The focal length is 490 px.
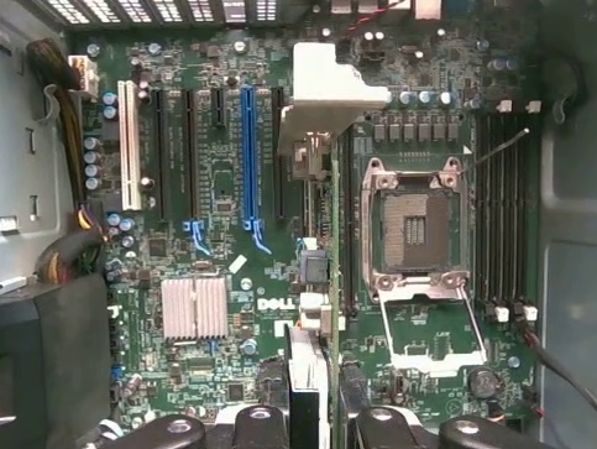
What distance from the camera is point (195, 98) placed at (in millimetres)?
336

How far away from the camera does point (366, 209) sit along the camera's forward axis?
1.133ft

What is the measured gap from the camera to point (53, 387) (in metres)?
0.234

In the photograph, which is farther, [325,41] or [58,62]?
[325,41]

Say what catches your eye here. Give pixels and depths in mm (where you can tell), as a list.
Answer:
- open CPU socket [415, 231]: 348 mm
- green motherboard [213, 360]: 344 mm
- gpu [308, 396]

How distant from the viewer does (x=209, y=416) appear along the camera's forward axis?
346mm

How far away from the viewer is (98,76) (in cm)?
33.1

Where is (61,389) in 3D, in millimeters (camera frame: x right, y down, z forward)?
(-122, 84, 242)

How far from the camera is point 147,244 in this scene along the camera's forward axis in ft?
1.109

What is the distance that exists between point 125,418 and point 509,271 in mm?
296

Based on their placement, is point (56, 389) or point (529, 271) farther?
point (529, 271)

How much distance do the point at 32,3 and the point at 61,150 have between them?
8.8cm

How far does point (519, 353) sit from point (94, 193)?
32.7 centimetres

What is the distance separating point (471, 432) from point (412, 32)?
299 mm

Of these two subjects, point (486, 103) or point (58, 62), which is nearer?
point (58, 62)

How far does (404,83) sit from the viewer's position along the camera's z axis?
13.58 inches

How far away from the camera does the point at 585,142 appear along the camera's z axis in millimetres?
312

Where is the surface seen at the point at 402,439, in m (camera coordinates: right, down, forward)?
(0.022, 0.046, 0.103)
